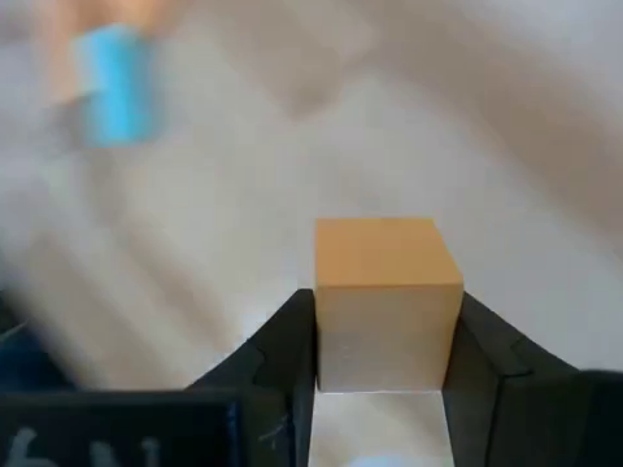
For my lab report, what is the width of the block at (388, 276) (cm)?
2.8 cm.
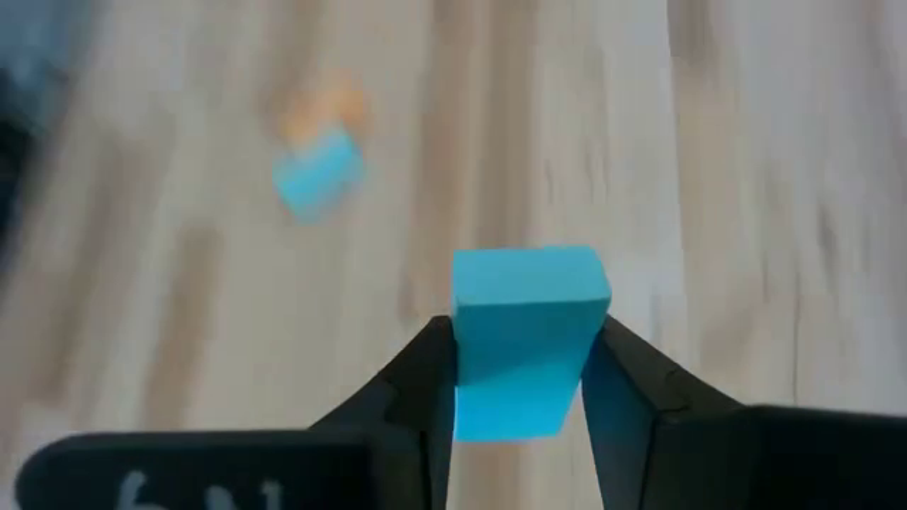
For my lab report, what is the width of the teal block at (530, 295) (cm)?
2.6 cm.
